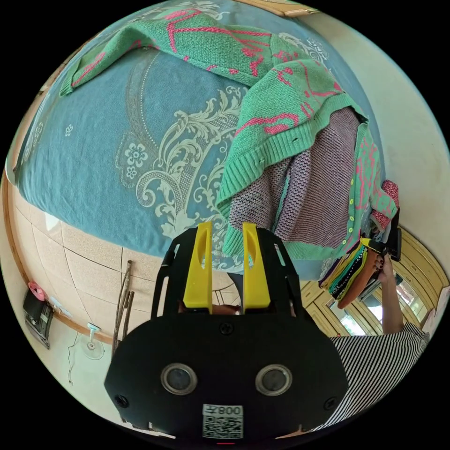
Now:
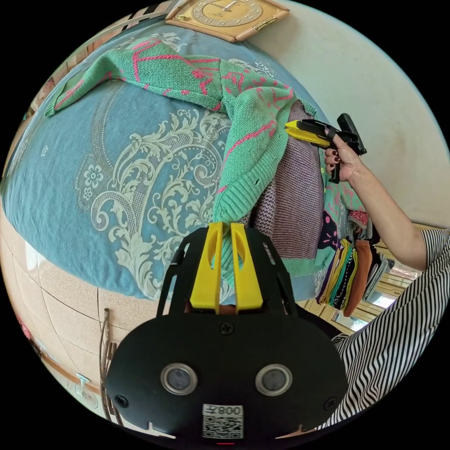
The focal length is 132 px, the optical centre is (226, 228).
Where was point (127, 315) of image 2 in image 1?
[148, 266]
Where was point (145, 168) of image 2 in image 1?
[193, 149]
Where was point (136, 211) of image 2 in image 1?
[183, 190]
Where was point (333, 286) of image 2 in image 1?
[337, 275]
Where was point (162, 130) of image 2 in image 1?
[210, 108]
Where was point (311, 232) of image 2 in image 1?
[331, 224]
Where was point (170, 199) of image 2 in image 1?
[216, 181]
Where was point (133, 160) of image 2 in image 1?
[180, 140]
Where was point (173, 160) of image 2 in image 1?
[220, 143]
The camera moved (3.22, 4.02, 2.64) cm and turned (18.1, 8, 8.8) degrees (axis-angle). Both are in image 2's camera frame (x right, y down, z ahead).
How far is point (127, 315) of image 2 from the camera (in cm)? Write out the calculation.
Same point in image 1: (148, 266)
Lens distortion: too large to triangulate
Depth ≈ 55.2 cm
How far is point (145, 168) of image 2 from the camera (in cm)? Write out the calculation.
Same point in image 1: (193, 149)
Lens distortion: too large to triangulate
Depth ≈ 16.1 cm
